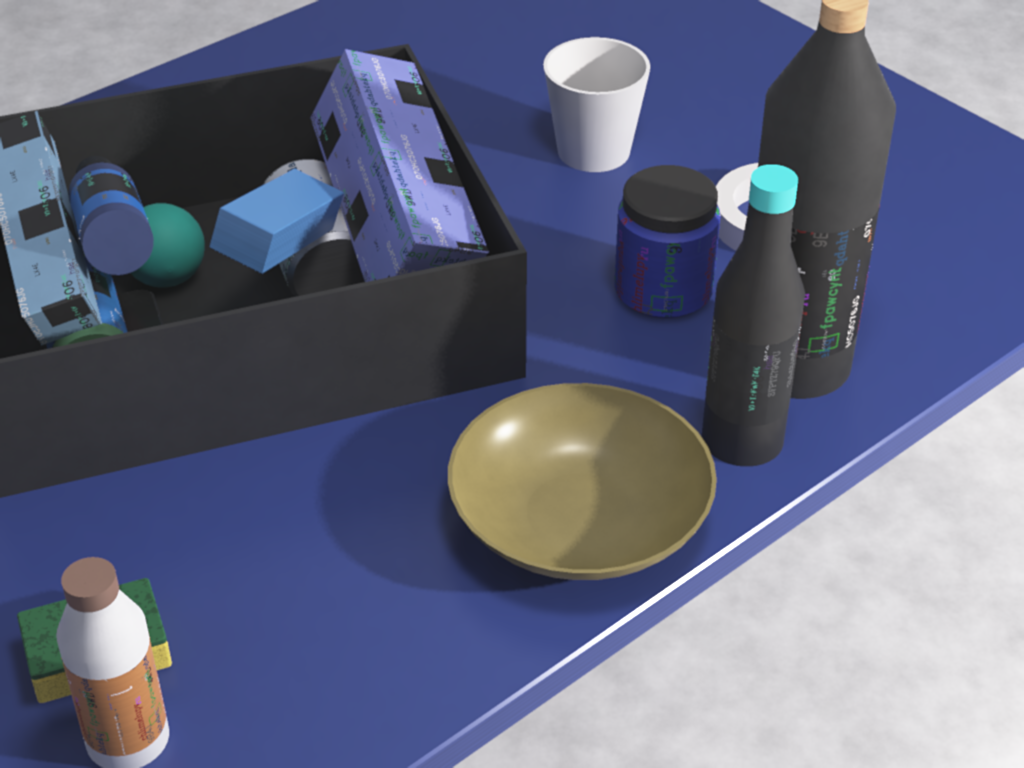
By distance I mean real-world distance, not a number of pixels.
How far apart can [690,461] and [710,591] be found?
971 millimetres

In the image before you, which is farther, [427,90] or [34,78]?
[34,78]

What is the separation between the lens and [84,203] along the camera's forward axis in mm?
1254

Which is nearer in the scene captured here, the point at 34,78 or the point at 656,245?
the point at 656,245

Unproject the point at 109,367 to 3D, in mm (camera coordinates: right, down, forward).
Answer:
(-274, -11, 1188)

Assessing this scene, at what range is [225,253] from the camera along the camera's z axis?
1.244 m

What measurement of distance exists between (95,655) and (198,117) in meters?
0.578

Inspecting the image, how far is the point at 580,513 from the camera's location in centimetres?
121.3

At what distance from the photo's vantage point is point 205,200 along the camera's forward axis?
1484 mm

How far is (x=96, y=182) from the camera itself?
4.174ft

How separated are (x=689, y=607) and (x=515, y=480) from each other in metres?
0.953

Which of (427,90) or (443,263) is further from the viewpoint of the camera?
(427,90)

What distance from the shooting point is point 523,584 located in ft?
3.839

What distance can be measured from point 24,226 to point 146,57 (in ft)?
6.255

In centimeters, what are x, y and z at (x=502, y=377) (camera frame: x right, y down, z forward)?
(-0.7, -0.5, 131.7)

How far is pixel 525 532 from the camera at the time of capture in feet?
3.936

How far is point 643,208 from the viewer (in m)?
1.319
